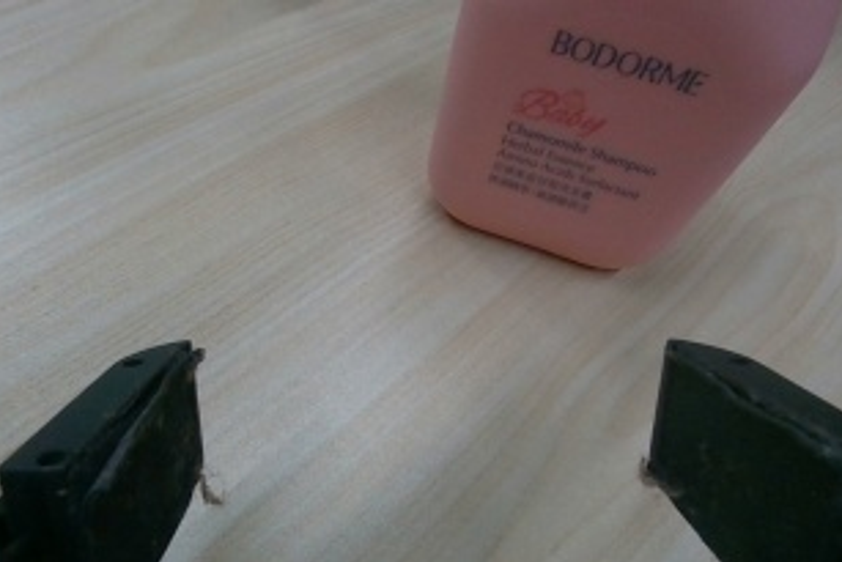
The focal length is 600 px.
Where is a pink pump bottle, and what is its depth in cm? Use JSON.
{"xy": [618, 97], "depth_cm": 12.1}
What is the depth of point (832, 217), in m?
0.19
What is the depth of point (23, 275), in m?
0.14
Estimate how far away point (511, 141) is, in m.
0.14
